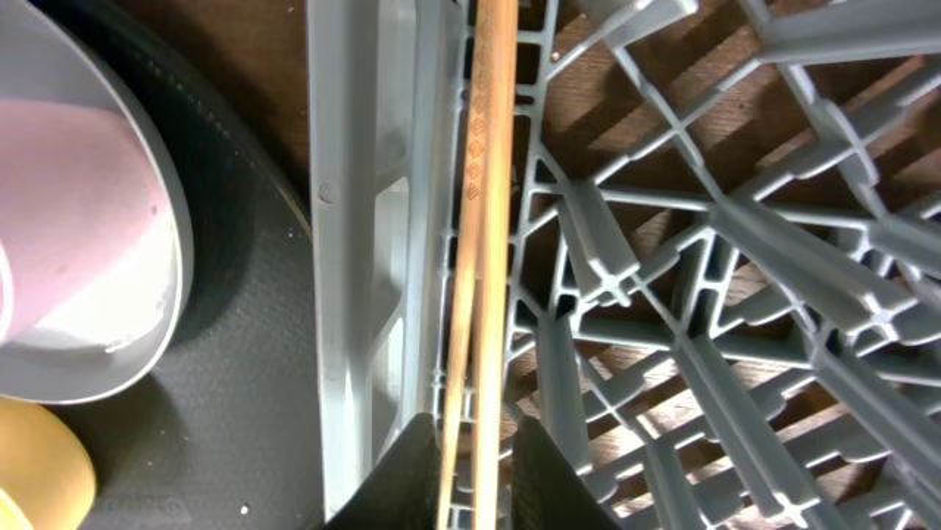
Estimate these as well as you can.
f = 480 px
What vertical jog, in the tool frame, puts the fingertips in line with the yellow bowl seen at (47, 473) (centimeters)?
Down by 12.1cm
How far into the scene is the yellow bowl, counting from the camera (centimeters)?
23.5cm
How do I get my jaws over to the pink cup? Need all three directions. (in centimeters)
Left by 11.8cm; up by 2.7cm; forward by 6.7cm
